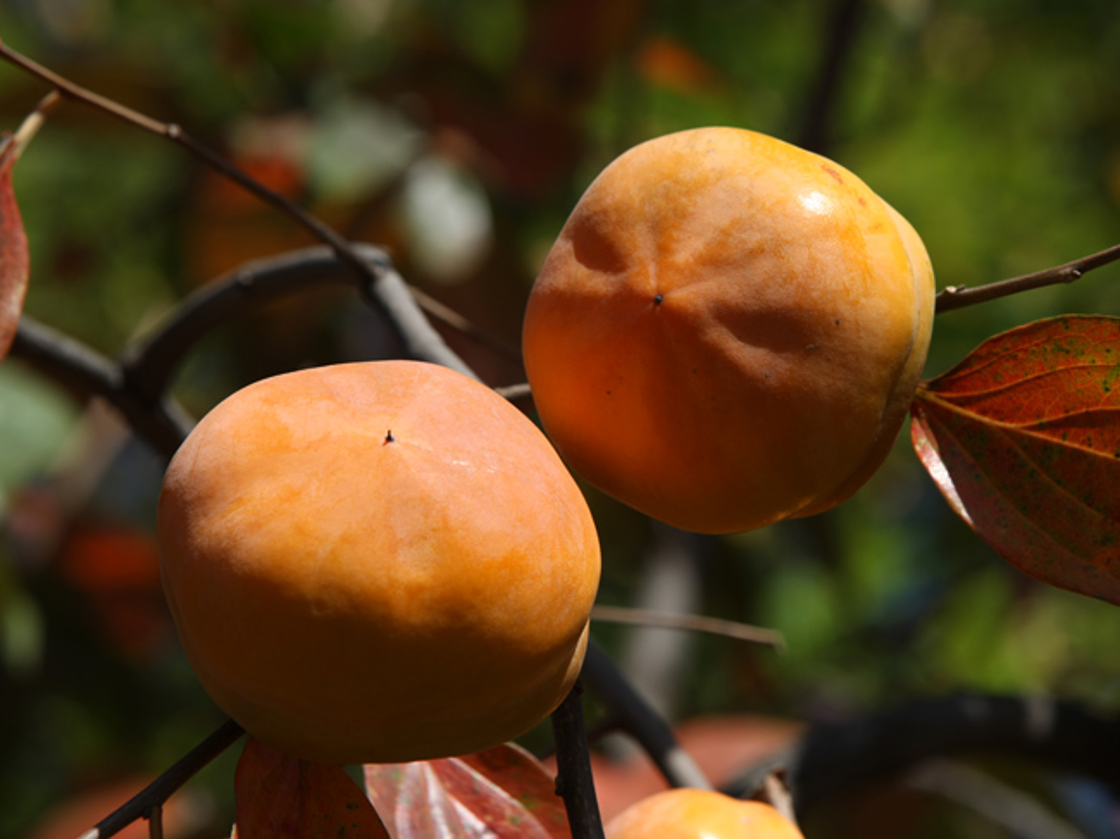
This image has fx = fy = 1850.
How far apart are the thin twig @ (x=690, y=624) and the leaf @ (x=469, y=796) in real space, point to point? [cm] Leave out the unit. 7.3
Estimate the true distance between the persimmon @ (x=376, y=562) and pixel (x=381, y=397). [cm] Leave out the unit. 3.3
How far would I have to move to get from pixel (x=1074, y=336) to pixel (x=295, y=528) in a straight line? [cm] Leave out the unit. 13.8
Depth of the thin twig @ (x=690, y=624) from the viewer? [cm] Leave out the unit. 39.0
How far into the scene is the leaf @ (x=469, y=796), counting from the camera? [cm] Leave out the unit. 33.3
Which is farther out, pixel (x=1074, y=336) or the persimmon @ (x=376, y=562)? pixel (x=1074, y=336)
